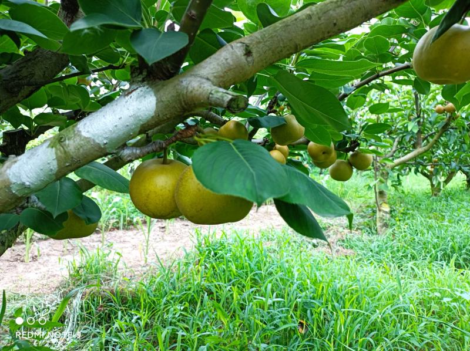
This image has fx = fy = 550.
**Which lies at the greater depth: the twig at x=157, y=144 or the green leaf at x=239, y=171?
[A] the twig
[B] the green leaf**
[A]

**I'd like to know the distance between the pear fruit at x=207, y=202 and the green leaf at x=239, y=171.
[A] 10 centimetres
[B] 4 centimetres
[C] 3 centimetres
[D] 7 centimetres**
[A]

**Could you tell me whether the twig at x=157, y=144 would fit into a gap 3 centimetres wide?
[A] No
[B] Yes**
[B]

